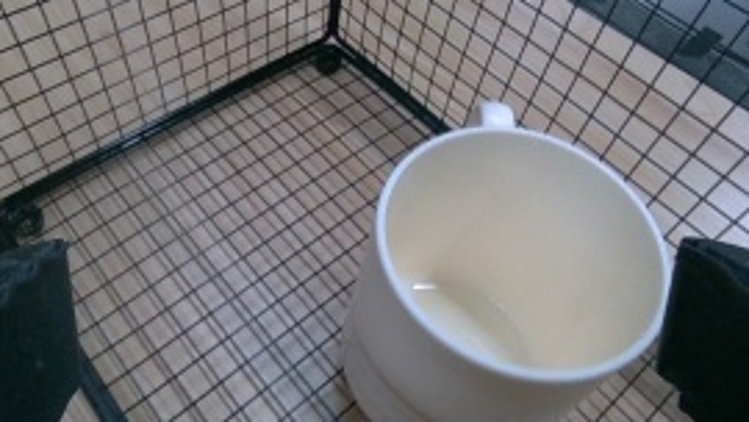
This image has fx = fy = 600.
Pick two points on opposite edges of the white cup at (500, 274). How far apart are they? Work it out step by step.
Physical size ≈ 10.6 cm
Edge pixels: (353, 389), (619, 181)
Size in the image = √((619 - 353)² + (389 - 181)²) = 338 px
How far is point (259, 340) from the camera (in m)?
0.24
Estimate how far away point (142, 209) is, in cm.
27.5
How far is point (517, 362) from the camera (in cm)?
23.6
